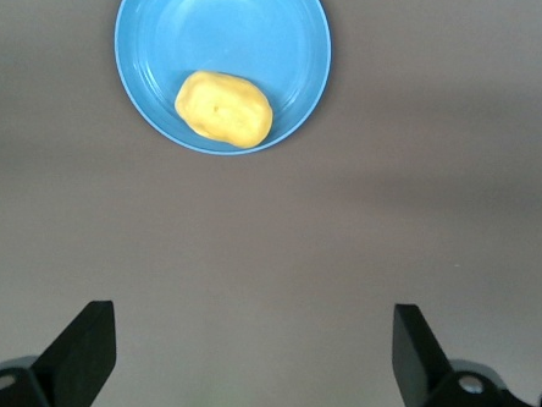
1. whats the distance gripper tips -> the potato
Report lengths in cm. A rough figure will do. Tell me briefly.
Around 27 cm, I'd say.
